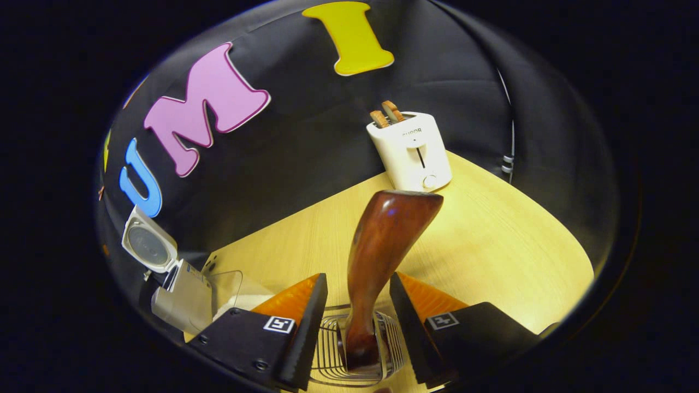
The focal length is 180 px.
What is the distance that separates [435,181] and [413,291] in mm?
256

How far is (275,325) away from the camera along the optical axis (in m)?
0.058

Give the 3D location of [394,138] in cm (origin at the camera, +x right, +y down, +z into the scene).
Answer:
(7.1, -11.9, 26.7)

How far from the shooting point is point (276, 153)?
39.9 cm

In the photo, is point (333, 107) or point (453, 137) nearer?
point (333, 107)

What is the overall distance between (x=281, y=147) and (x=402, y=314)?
1.432 feet

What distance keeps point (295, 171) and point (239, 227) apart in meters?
0.337

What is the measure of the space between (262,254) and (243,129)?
381mm

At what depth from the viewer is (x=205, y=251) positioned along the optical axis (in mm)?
600

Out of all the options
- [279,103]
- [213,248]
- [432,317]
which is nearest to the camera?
[432,317]

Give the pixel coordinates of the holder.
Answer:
(327, 361)

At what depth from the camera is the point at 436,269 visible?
197 millimetres

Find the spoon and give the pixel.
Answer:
[382, 256]

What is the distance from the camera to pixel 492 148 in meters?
0.398

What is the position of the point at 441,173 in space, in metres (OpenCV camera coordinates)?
(0.167, -0.059, 0.292)

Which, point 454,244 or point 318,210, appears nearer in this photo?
point 454,244

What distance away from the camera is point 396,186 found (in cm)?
34.1

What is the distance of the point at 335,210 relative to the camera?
17.71 inches

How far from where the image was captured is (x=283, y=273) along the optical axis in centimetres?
33.7
